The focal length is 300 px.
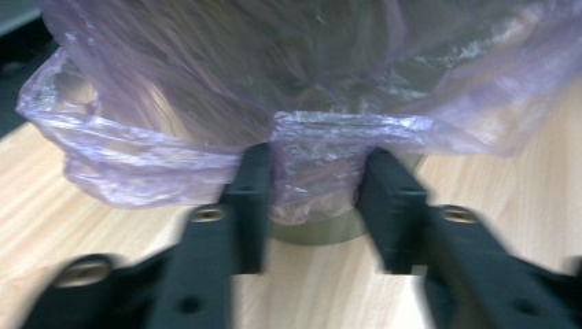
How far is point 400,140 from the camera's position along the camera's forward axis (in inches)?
3.59

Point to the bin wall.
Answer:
(316, 230)

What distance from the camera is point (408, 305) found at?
0.620 feet

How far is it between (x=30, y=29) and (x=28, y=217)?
1.995m

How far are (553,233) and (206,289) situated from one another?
0.260 m

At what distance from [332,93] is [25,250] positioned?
28.1 centimetres

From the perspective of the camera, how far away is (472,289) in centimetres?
5.1

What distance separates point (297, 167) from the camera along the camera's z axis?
8.9 cm

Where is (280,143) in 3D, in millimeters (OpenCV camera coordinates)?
(-3, -6, 89)

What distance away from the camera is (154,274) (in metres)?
0.062

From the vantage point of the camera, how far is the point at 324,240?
0.212 m

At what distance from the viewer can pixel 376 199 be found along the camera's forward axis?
82 millimetres

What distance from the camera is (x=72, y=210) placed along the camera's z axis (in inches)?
10.07

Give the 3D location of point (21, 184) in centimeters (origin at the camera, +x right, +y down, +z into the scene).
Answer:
(-25.6, 1.9, 28.0)

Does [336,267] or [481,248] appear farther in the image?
[336,267]

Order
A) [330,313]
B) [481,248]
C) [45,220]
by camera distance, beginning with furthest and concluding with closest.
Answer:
[45,220] > [330,313] > [481,248]

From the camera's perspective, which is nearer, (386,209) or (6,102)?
(386,209)

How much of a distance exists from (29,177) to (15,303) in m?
0.127
